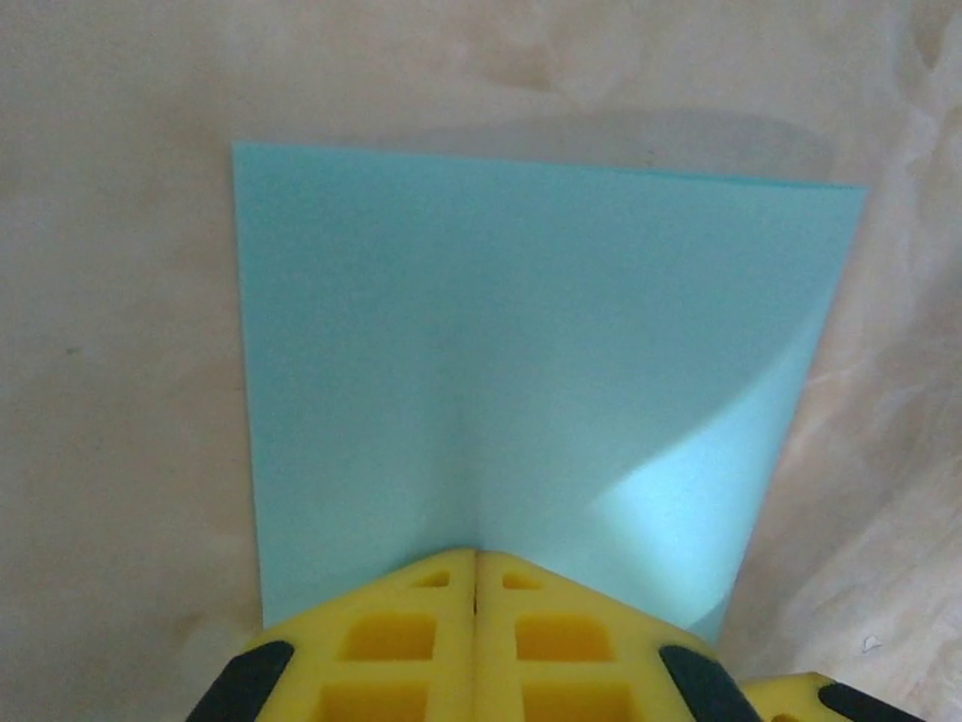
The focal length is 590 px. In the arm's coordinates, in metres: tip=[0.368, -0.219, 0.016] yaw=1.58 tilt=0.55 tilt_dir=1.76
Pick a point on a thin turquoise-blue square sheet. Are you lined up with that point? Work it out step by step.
Thin turquoise-blue square sheet: at (543, 361)
Spot straight below the gripper: (472, 577)
Offset right in the picture ≈ 0.010 m
Offset up in the picture ≈ 0.036 m
Picture right, in the arm's axes = (cos(yaw), sin(yaw)) = (cos(1.58), sin(1.58)) = (-0.009, 1.000)
Picture up, in the arm's axes = (-sin(yaw), cos(yaw)) = (-1.000, -0.009)
Move = offset right · picture right + offset up · picture up = 0.010 · (-0.009, 1.000) + 0.036 · (-1.000, -0.009) = (-0.036, 0.010) m
Goal = tip + move = (0.368, -0.219) + (-0.036, 0.010) = (0.332, -0.209) m
Length of the move = √((-0.036)² + 0.010²) = 0.037 m
Lined up (within 0.02 m)? 0.037 ≥ 0.02, so no
